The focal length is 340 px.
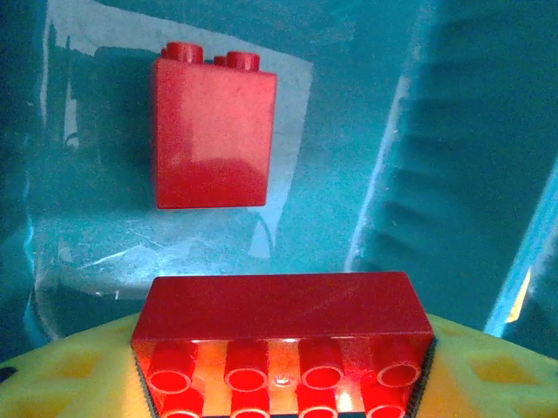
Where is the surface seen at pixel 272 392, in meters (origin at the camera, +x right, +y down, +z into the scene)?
(-0.001, 0.041, 0.076)

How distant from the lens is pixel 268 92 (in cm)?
9.3

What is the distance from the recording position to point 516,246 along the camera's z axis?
11.1 centimetres

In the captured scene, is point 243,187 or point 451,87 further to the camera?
point 451,87

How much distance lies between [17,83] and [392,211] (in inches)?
5.57

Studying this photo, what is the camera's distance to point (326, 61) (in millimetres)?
131

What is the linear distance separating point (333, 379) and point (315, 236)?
0.285 ft

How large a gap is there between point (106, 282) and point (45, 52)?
2.99 inches

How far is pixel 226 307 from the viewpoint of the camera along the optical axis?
0.074 meters

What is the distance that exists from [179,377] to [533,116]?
0.418ft

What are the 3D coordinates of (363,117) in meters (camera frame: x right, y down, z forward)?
(0.036, -0.039, 0.145)

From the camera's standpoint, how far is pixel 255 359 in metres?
0.066

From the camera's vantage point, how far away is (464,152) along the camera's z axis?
0.127 m

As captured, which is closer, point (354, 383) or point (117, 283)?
point (354, 383)

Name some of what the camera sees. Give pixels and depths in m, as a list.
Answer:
- red lego [279,331]: 0.069 m

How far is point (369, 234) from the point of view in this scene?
0.162m

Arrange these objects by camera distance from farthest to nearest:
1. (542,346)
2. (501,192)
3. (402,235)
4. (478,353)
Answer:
(542,346) → (402,235) → (501,192) → (478,353)

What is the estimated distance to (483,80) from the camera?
0.122m
